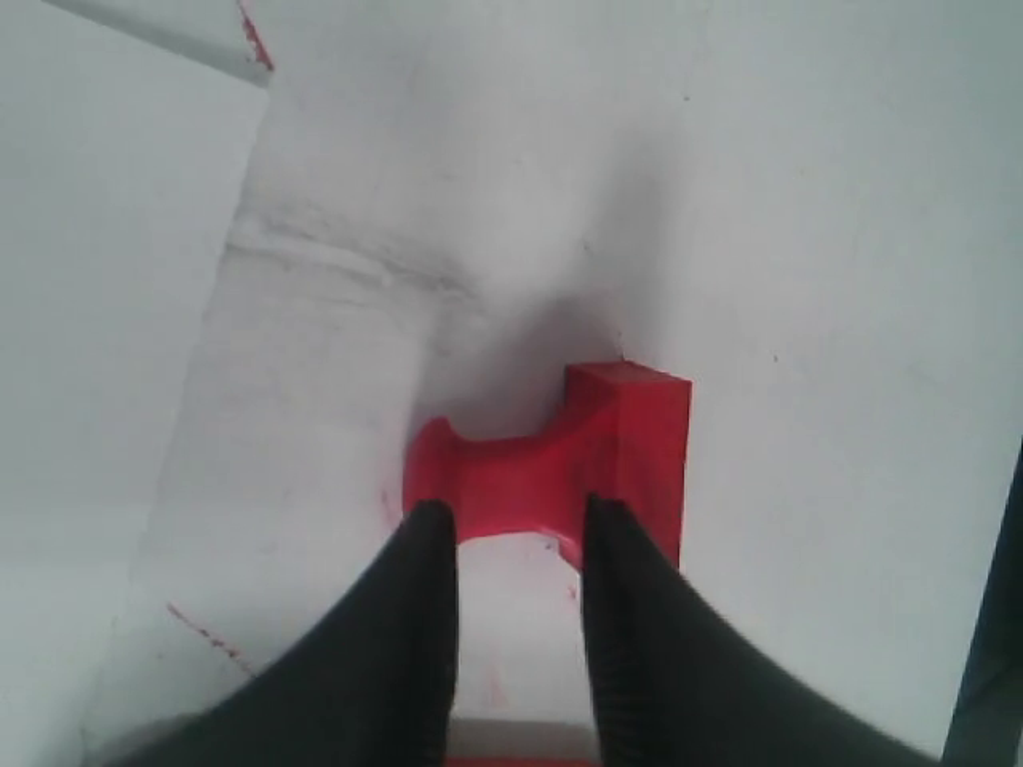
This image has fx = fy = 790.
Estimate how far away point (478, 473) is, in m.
0.137
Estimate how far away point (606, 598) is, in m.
0.094
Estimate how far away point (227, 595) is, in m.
0.132
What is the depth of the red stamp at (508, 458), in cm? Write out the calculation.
True size ~ 5.1 cm
Edges: (408, 451), (684, 471)
Apparent size = sqrt((684 - 408)**2 + (471 - 451)**2) = 277 px
Depth = focal length * true size / apparent size = 790 * 5.1 / 277 = 14.5 cm
